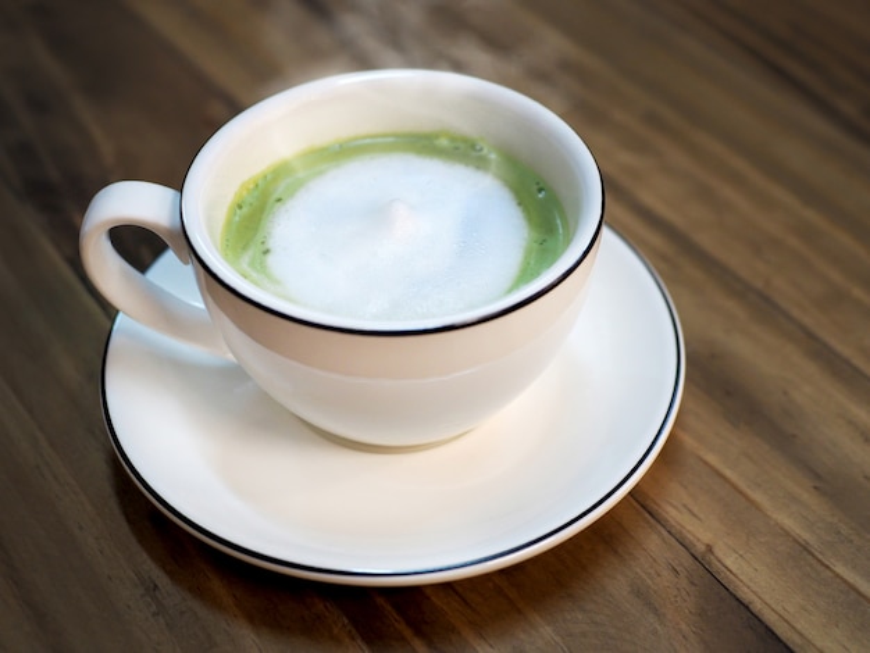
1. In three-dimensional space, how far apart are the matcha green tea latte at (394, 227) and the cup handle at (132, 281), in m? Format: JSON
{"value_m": 0.069}
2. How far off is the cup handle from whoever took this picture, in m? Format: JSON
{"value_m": 0.396}
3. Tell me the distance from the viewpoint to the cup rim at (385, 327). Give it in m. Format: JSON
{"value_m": 0.344}
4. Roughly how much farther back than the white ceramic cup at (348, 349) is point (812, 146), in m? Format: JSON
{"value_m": 0.154}
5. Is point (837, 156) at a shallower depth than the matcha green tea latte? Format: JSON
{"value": false}
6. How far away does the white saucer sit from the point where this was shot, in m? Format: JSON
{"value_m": 0.379}
